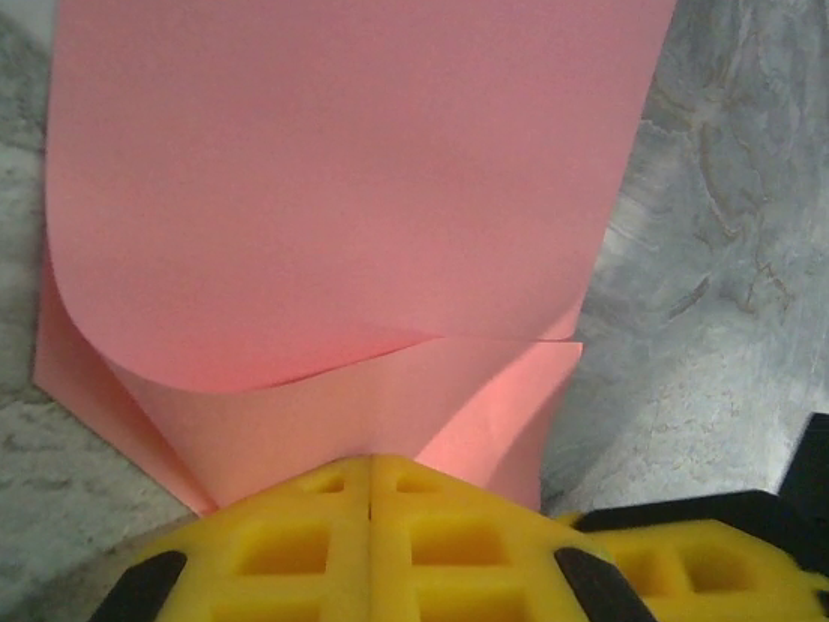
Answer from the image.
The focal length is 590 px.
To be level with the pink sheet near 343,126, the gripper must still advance 0.7 cm.
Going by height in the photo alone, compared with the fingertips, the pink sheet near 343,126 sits higher.
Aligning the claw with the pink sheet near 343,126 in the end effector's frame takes 0.3 cm to the left and 5.5 cm up.
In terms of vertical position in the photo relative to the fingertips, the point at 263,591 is further down.
